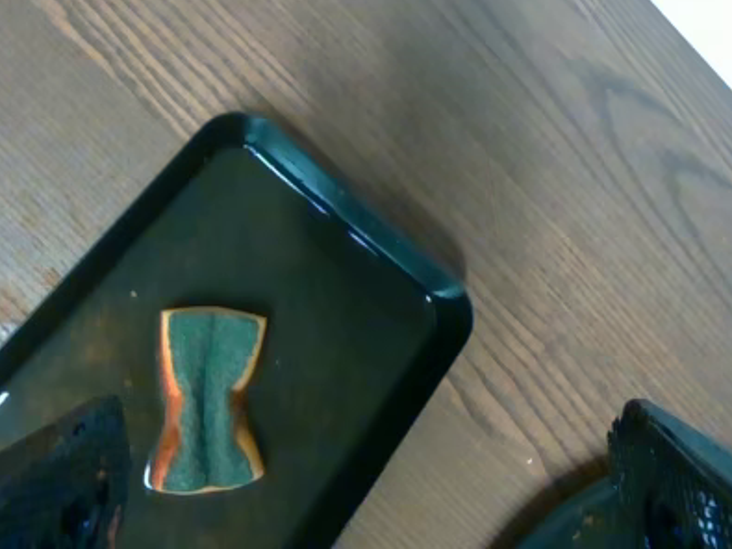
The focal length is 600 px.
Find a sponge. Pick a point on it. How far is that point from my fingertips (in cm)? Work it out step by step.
Where the fingertips would meet: at (365, 429), depth: about 9.5 cm
Sponge: at (204, 459), depth: about 30.2 cm
Forward = object depth - fingertip depth = 30.2 - 9.5 = 20.7 cm
Right of the fingertips: about -8.3 cm
Down from the fingertips: about 8.9 cm
Straight-line distance = sqrt(forward^2 + right^2 + down^2) = sqrt(20.7^2 + (-8.3)^2 + 8.9^2) = 24.0 cm
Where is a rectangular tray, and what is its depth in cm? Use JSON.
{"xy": [245, 234], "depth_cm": 35.4}
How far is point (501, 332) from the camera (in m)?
0.395
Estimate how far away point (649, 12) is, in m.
0.484
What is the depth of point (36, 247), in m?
0.323
